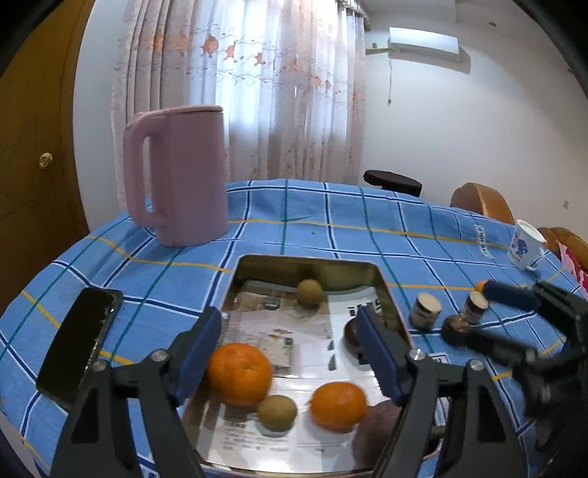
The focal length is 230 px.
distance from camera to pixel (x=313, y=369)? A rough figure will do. Close to 0.17 metres.
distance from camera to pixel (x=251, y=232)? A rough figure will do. Close to 0.38 metres.
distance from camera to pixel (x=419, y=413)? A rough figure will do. Close to 0.04 metres.
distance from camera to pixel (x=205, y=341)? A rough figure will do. Close to 0.09 metres.
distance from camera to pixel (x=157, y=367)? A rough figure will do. Close to 0.06 metres.
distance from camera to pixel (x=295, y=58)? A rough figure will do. Close to 1.01 metres.
